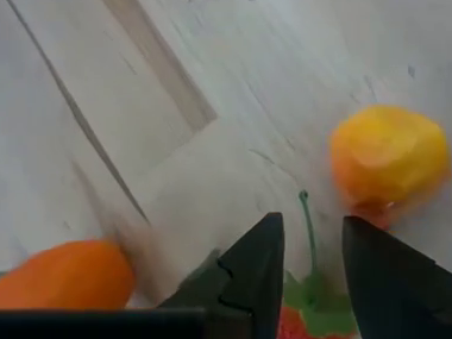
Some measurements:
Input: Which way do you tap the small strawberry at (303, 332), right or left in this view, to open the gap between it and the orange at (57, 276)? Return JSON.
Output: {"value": "right"}
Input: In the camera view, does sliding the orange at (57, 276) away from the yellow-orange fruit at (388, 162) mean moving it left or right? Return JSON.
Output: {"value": "left"}
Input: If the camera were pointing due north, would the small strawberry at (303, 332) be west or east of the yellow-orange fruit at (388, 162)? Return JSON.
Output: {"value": "west"}
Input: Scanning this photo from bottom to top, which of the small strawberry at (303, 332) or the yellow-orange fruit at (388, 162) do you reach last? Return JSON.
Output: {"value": "the yellow-orange fruit"}
